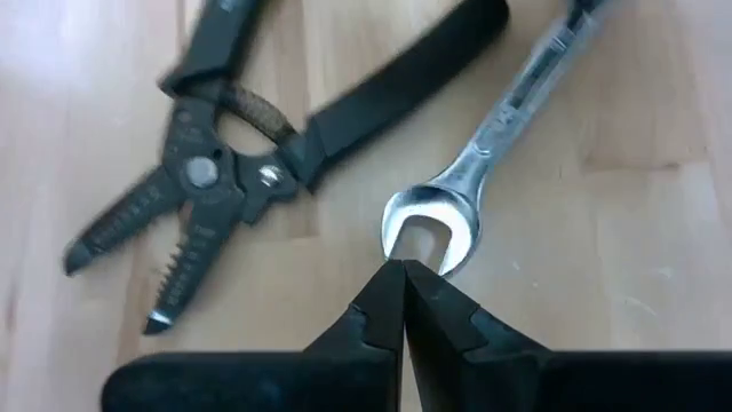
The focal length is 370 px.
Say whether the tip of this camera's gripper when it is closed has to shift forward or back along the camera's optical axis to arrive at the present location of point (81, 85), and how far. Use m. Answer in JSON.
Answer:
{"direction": "forward", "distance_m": 0.019}

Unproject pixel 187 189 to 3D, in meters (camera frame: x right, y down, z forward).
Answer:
(-0.056, -0.006, 0.114)

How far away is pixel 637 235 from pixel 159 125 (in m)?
0.161

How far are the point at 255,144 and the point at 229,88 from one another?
0.021 metres

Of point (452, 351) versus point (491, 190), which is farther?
point (491, 190)

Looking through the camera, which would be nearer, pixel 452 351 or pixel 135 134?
pixel 452 351

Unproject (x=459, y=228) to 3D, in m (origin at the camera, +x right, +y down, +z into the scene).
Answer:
(0.028, 0.006, 0.115)

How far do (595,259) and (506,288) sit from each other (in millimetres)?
30

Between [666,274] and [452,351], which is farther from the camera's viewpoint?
[666,274]

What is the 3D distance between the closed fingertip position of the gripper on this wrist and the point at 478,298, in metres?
0.025

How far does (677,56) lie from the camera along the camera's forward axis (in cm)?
12.7

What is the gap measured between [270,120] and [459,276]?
7.8 centimetres

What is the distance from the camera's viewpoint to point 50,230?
12.0 cm

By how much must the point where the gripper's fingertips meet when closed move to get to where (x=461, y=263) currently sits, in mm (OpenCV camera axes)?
(18, -2, 5)

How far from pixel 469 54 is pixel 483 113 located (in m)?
0.020

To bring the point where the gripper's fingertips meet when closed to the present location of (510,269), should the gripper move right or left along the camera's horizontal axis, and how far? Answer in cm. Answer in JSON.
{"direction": "right", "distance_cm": 3.4}

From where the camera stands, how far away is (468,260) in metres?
0.116

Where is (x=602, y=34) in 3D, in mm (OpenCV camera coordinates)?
(82, -61, 129)

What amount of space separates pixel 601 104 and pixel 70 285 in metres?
0.184

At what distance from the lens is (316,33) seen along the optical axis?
13.0cm

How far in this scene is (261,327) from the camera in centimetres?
11.4

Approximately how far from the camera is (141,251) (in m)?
0.118

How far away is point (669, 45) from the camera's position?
12.8cm

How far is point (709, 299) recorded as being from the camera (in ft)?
0.370

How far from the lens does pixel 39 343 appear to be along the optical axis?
0.114 metres
